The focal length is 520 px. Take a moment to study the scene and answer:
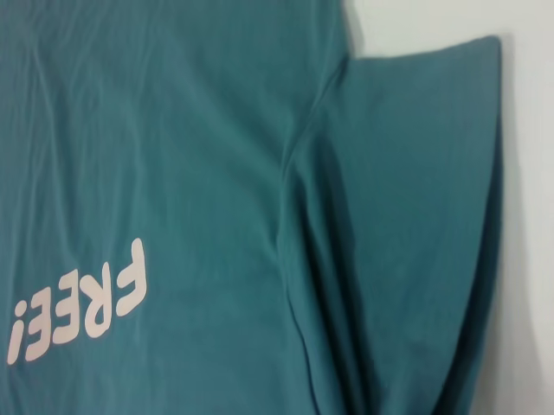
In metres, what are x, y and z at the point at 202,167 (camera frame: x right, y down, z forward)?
(-0.049, -0.027, 0.326)

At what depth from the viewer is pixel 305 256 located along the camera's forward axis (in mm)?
263

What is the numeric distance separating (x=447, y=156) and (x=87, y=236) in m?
0.285

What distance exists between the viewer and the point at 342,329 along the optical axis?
0.240 metres

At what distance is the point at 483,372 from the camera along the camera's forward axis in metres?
0.206

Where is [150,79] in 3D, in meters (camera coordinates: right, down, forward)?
(-0.102, -0.101, 0.407)

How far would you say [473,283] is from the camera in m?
0.215

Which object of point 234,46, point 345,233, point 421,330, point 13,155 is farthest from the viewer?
point 13,155

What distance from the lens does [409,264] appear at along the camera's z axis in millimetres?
234

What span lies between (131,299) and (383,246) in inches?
7.36

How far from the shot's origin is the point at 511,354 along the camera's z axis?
200 millimetres

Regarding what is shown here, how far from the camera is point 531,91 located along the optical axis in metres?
0.219

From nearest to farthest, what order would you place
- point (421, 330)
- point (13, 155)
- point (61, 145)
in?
point (421, 330)
point (61, 145)
point (13, 155)

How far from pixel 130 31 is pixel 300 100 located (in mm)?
226

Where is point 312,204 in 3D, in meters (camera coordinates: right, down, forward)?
(0.016, -0.003, 0.266)

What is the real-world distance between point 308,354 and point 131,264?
0.538 feet

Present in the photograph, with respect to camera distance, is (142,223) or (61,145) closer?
(142,223)

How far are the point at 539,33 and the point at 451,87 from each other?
41mm

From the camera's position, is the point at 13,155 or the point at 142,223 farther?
the point at 13,155

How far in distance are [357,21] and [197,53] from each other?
0.133 metres

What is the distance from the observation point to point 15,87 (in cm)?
58.1

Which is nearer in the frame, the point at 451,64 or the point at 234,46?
the point at 451,64

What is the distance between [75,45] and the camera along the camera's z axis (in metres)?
0.509
